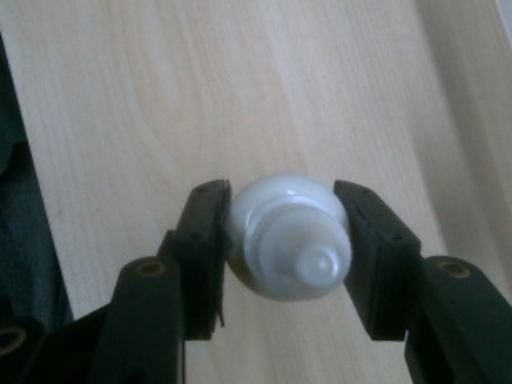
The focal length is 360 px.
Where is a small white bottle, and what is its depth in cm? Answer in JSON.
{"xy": [288, 221], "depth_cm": 7.8}
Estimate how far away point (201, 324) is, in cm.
7.7
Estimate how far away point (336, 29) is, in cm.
15.6
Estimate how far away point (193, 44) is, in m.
0.154
